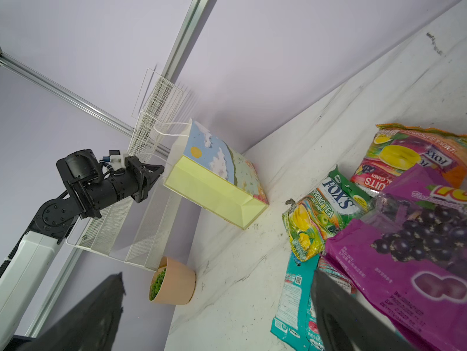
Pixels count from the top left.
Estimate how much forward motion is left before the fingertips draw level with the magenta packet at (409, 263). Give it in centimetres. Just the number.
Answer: 7.5
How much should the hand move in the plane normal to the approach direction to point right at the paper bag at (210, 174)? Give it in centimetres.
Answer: left: 1.3, down: 13.9
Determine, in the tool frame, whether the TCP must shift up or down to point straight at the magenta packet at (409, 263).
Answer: down
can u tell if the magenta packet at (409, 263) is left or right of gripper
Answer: right
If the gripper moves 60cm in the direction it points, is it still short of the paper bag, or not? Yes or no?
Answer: No
